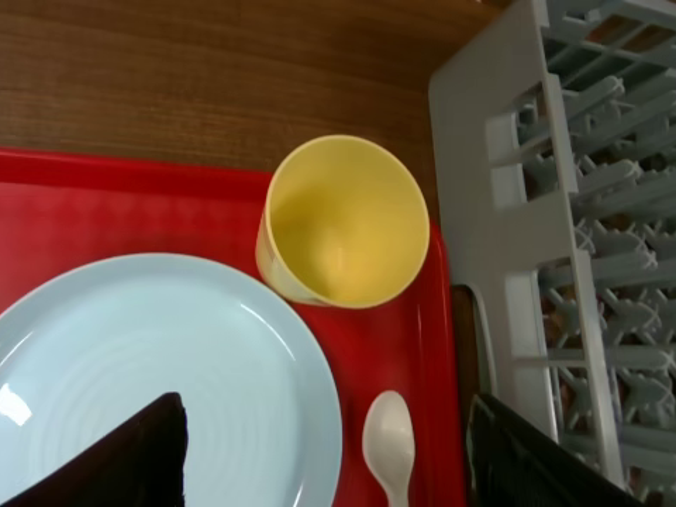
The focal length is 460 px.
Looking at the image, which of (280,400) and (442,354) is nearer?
(280,400)

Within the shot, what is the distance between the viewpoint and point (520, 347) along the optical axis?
0.815ft

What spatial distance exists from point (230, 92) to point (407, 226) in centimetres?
15.0

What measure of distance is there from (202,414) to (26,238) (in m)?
0.127

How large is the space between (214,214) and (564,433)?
22.4 cm

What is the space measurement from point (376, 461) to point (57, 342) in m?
0.178

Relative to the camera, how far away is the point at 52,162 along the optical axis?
0.229m

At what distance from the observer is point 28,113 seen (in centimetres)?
24.4

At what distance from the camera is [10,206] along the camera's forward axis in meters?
0.228

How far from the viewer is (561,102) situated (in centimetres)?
23.6

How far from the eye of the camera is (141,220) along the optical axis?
0.815 feet

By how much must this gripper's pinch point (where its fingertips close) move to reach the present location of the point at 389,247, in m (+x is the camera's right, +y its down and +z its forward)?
(0.028, -0.037, 0.136)

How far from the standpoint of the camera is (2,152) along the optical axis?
221 millimetres

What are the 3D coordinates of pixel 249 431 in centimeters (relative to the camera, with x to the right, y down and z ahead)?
(-4.7, 9.5, 24.1)

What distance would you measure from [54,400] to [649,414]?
1.226 ft

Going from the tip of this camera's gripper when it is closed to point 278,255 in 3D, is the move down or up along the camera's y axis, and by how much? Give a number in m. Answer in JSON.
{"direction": "up", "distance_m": 0.033}

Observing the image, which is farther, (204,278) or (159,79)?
(159,79)

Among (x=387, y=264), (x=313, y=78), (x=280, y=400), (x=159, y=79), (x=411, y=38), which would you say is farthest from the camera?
(x=411, y=38)

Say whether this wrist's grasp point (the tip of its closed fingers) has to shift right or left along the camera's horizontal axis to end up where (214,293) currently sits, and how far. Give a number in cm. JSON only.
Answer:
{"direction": "left", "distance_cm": 6.4}

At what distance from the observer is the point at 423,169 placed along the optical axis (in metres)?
0.321

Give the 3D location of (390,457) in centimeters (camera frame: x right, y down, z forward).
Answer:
(3.0, 11.5, 25.8)

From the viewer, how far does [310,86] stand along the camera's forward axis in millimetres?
305

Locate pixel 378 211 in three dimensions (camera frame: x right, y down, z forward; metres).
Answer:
(0.020, -0.021, 0.234)

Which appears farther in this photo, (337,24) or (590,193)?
(337,24)

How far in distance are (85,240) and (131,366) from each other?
7.1 cm

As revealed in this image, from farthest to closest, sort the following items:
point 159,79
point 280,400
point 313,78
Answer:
point 313,78 → point 159,79 → point 280,400

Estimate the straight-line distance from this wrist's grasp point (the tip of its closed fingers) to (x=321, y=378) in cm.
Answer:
15.2
